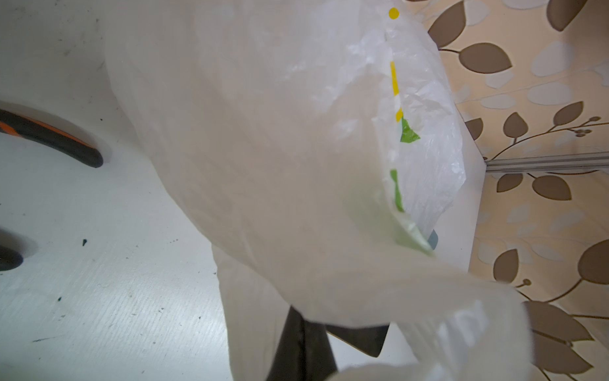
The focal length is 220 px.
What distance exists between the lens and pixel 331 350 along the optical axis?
0.069 m

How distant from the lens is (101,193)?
0.189 meters

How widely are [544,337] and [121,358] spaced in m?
0.897

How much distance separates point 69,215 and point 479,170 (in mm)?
959

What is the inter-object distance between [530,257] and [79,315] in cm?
98.4

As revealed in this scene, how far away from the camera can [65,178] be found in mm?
177

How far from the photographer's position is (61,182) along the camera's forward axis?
6.90 inches

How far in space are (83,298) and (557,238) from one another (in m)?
1.016

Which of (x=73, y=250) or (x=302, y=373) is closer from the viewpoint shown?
(x=302, y=373)

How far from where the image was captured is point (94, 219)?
18.7 centimetres

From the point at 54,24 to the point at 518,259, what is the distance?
1032 millimetres

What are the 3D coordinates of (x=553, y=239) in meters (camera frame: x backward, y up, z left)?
(-0.631, -0.132, -0.722)

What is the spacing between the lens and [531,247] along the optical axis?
65.6 cm

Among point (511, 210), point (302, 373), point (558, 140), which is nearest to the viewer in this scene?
point (302, 373)

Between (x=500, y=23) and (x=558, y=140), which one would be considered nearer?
(x=500, y=23)

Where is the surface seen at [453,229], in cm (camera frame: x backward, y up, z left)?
(-61.5, -10.2, -41.8)

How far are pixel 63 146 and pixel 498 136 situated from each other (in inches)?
37.90

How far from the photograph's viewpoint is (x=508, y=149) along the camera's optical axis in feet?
2.371

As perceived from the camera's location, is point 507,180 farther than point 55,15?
Yes

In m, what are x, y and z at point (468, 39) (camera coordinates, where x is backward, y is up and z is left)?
(-0.496, 0.320, -0.371)

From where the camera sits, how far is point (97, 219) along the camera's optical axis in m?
0.188

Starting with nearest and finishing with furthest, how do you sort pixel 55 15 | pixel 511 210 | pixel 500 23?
1. pixel 55 15
2. pixel 500 23
3. pixel 511 210

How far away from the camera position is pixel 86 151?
0.171 meters
